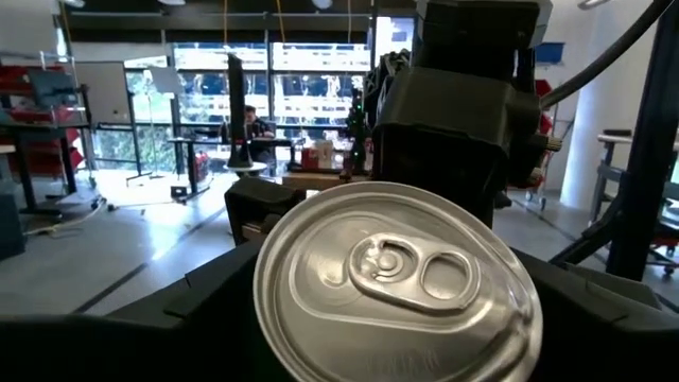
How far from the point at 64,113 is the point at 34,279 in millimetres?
2173

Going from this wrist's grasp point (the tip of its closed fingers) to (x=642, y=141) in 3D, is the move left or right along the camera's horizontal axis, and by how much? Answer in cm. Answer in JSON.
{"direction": "right", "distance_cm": 37.8}

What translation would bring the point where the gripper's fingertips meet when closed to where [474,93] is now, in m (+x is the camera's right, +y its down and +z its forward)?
(0.041, -0.058, 0.024)

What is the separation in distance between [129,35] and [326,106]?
2.518m

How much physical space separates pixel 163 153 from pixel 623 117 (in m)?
4.525

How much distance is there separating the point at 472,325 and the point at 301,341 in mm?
34

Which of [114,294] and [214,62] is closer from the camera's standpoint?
[114,294]

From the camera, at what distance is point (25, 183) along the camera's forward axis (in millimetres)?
3268

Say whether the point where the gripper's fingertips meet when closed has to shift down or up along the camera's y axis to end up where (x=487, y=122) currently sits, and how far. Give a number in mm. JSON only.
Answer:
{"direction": "up", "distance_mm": 45}

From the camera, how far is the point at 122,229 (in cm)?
313.7

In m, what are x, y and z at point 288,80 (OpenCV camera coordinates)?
(-0.623, -1.296, 3.928)

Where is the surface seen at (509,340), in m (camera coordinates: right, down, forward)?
(0.032, 0.028, 0.066)

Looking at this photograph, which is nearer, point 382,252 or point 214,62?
point 382,252

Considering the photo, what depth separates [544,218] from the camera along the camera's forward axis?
318.2cm

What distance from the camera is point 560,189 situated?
11.462ft

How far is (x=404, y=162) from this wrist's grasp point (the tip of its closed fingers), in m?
0.046

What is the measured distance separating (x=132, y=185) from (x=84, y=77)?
134.1 cm

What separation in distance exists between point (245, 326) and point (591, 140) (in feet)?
12.438

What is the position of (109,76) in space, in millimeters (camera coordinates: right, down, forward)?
(-2626, -1313, 3837)

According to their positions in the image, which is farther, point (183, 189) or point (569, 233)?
point (183, 189)

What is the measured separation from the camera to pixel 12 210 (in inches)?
103.38

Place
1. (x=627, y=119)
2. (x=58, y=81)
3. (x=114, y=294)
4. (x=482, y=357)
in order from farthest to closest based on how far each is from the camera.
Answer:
(x=58, y=81) > (x=627, y=119) > (x=114, y=294) > (x=482, y=357)

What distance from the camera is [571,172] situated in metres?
3.265

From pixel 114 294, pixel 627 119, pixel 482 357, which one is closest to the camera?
pixel 482 357

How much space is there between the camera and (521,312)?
71 mm

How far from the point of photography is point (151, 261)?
253.1 centimetres

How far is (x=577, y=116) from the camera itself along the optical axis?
3237 mm
